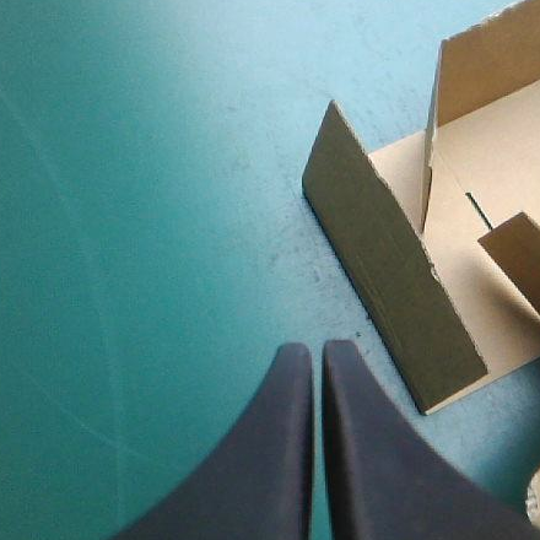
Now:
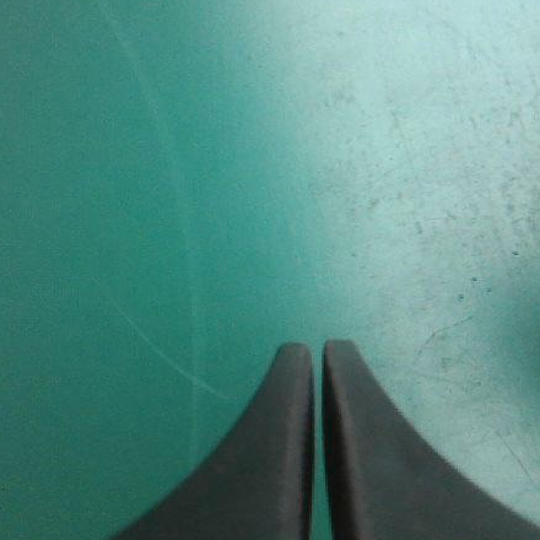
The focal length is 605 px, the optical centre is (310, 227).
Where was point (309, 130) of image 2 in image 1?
[211, 198]
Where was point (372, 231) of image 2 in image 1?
[275, 283]
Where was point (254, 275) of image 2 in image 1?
[168, 337]
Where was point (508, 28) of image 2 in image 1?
[378, 94]
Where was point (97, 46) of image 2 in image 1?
[5, 138]
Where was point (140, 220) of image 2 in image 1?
[55, 297]
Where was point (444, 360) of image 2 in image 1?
hidden
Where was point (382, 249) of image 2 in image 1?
[285, 299]
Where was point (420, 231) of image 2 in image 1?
[317, 279]
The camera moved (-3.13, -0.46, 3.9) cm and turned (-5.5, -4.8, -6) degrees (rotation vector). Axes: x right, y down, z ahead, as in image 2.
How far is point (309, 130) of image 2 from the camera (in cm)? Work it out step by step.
In image 1: (211, 198)
Lens distortion: small
With the camera's turn undone = (211, 198) rotated by (5.5, 4.8, 6) degrees = (268, 132)
Shift in x = 268 − 309 = -41 px
Pixels from centre = 268 − 310 = -42 px
Depth = (focal length × move right − pixels from centre × move ahead) ÷ shift = (605 × (-3.13) − (-42) × 3.9) ÷ (-41) = (-1893.65 − (-163.8)) ÷ (-41) = -1729.85 ÷ (-41) = 42.2 cm
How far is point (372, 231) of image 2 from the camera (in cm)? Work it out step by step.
In image 1: (275, 283)
Lens distortion: small
With the camera's turn undone = (275, 283) rotated by (5.5, 4.8, 6) degrees = (323, 224)
Shift in x = 323 − 372 = -49 px
Pixels from centre = 323 − 310 = 13 px
Depth = (focal length × move right − pixels from centre × move ahead) ÷ shift = (605 × (-3.13) − 13 × 3.9) ÷ (-49) = (-1893.65 − 50.7) ÷ (-49) = -1944.35 ÷ (-49) = 39.7 cm
